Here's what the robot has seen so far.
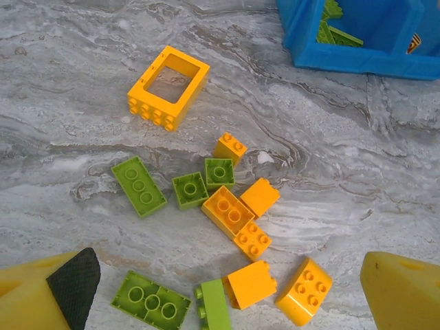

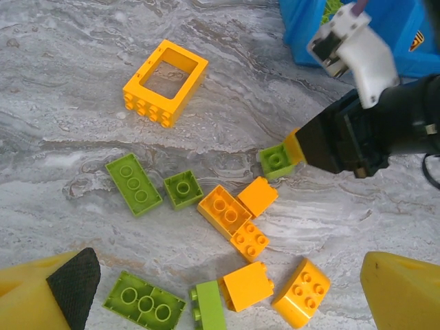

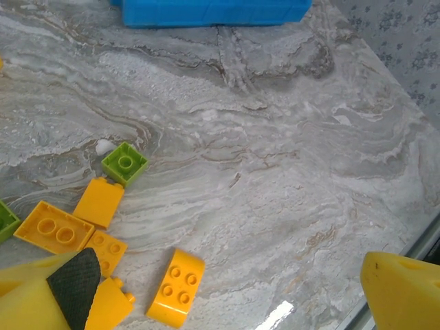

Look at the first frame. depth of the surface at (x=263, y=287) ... 24.8cm
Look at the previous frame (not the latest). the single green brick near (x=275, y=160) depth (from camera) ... 31.3cm
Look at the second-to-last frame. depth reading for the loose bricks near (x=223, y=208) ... 27.8cm
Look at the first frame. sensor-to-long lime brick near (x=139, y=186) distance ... 28.8cm
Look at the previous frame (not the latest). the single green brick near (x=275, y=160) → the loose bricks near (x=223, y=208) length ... 8.6cm
